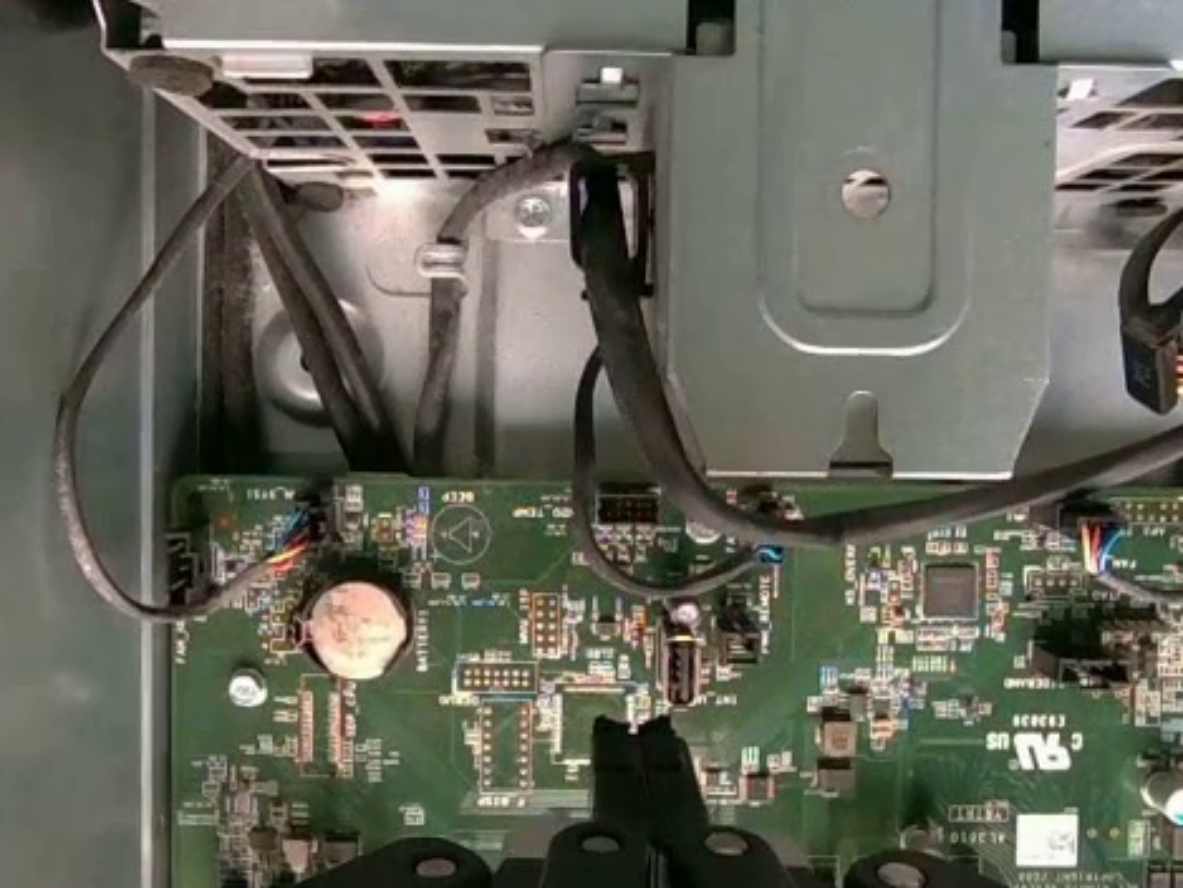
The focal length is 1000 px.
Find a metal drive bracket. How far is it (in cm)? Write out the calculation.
Position in the image: (858, 170)
Edge pixels: (670, 137), (1050, 142)
Size in the image = sqrt((1050 - 670)**2 + (142 - 137)**2) = 380 px
Physical size ~ 4.8 cm
Distance = focal length * physical size / size in the image = 1000 * 4.8 / 380 = 12.6 cm
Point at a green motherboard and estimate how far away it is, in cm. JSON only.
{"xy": [942, 692], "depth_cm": 21.2}
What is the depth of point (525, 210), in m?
0.217
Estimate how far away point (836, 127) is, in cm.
12.5
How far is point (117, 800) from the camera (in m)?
0.194
